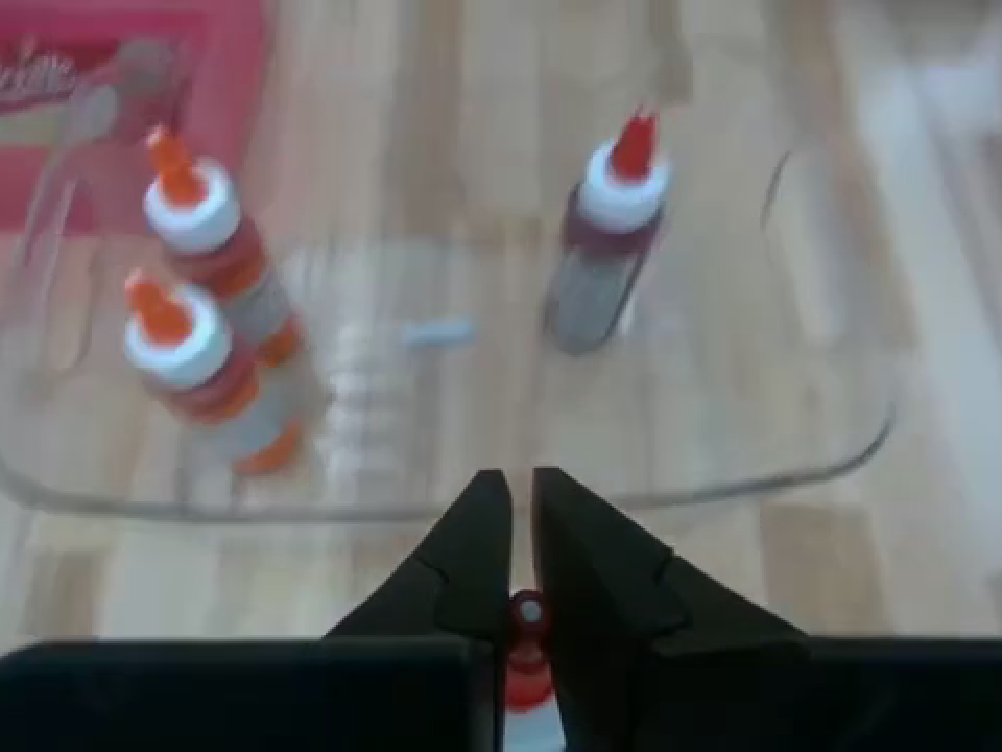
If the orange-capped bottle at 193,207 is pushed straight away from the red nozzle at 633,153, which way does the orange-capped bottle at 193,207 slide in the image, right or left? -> left
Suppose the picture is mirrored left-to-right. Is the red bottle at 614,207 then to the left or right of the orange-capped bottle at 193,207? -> left
